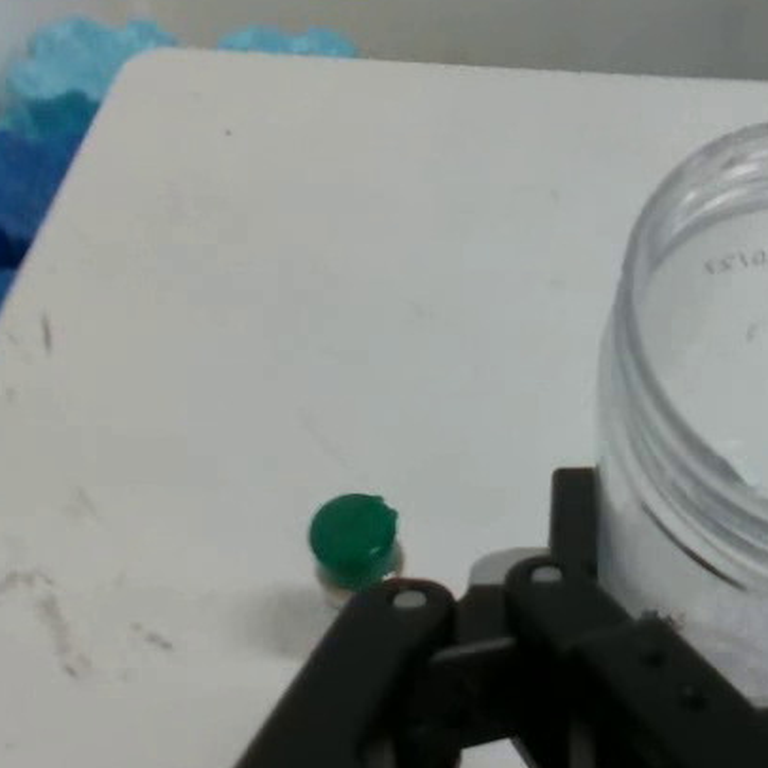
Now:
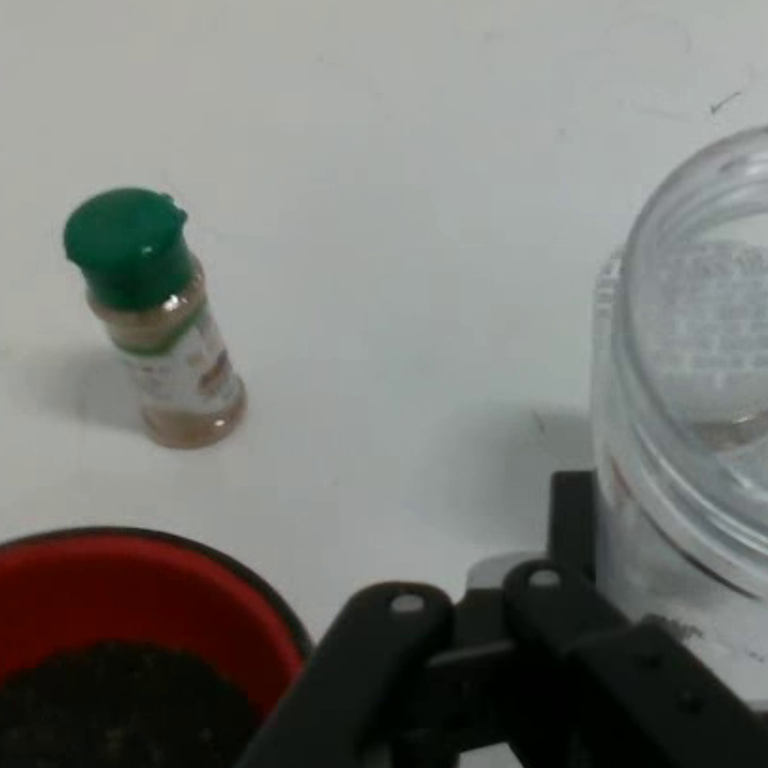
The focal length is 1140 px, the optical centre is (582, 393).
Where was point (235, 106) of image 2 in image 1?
[356, 358]
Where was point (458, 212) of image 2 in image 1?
[554, 448]
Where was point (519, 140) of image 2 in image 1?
[593, 380]
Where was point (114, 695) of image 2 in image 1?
out of view
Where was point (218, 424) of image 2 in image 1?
hidden
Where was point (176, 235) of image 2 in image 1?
[391, 530]
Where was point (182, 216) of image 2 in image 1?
[392, 513]
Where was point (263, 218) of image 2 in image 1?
[397, 461]
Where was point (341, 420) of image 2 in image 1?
hidden
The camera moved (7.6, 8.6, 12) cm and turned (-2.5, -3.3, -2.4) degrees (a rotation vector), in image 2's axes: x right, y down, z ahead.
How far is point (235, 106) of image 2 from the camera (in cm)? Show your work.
Match in image 1: (356, 358)
Lens distortion: small
Corrected for the turn = (356, 358) rotated by (2.5, 3.3, 2.4) degrees = (426, 301)
Disparity in y = 301 - 106 = 195 px
Pixels from centre = 301 - 393 = -92 px
Depth = (focal length * move down - pixels from centre * move ahead) / disparity = (1140 * 8.6 - (-92) * 12) / 195 = (9804 - (-1104)) / 195 = 10908 / 195 = 55.9 cm
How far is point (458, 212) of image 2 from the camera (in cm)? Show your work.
Match in image 1: (554, 448)
Lens distortion: small
Corrected for the turn = (554, 448) rotated by (2.5, 3.3, 2.4) degrees = (618, 398)
Disparity in y = 398 - 212 = 186 px
Pixels from centre = 398 - 393 = 5 px
Depth = (focal length * move down - pixels from centre * move ahead) / disparity = (1140 * 8.6 - 5 * 12) / 186 = (9804 - 60) / 186 = 9744 / 186 = 52.4 cm
